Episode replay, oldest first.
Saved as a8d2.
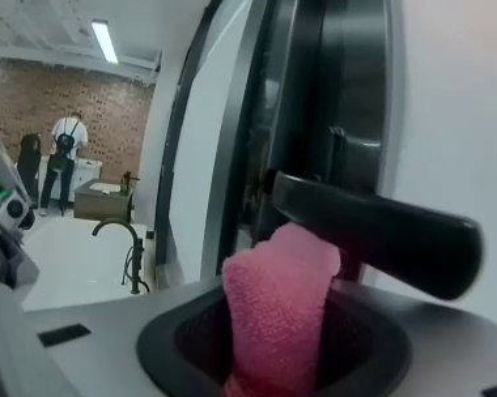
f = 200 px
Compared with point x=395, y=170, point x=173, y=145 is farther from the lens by 1.6 metres.
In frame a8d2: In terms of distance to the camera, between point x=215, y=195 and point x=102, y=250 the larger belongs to point x=102, y=250.
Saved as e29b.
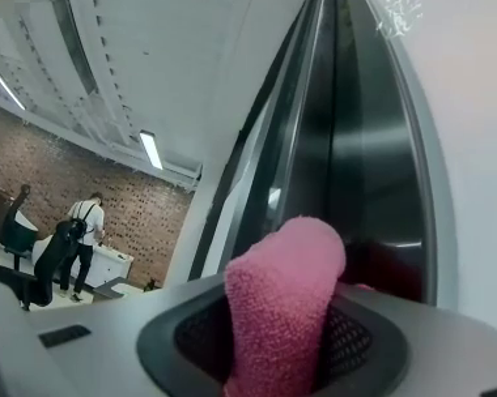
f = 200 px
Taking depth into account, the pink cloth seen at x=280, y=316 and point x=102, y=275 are 4.1 metres apart.
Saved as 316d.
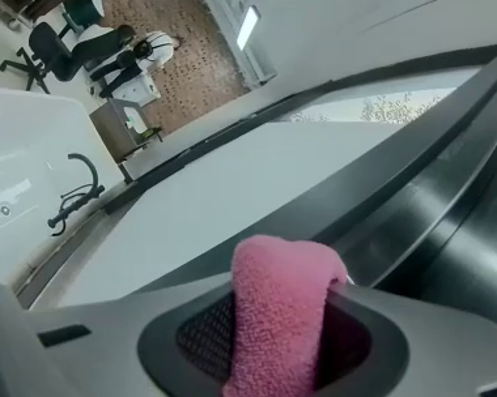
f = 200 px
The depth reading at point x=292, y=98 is 1.7 metres.
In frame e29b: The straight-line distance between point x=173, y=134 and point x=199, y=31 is 1.9 metres.
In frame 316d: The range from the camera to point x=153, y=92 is 3.2 metres.
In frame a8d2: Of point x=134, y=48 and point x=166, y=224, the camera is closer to point x=166, y=224.
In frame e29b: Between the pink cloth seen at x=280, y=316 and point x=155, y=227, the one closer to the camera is the pink cloth seen at x=280, y=316.
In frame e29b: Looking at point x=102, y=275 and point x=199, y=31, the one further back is point x=102, y=275.
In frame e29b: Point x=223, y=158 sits 2.9 metres from the camera.
